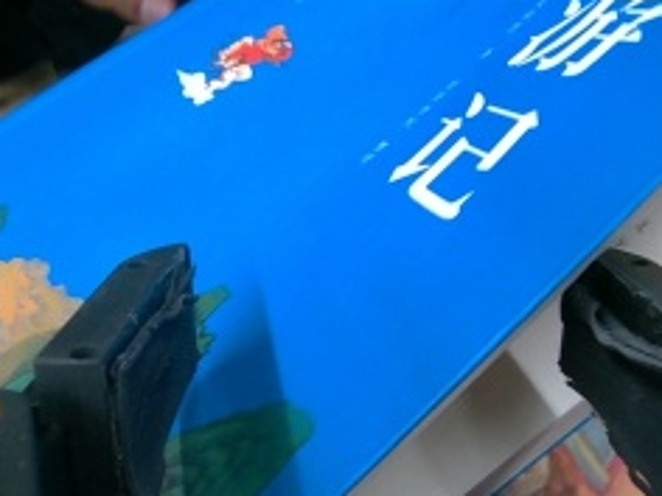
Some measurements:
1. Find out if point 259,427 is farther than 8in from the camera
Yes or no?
No.
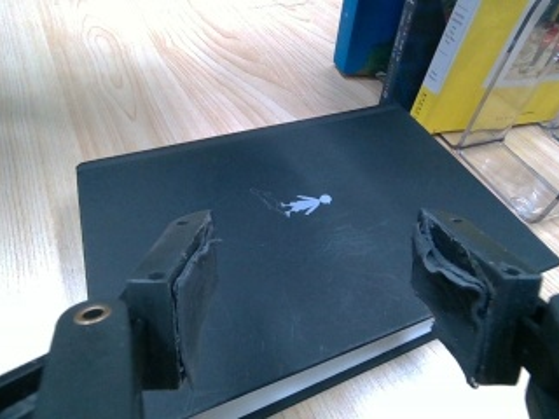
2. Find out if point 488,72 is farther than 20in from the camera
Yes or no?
No.
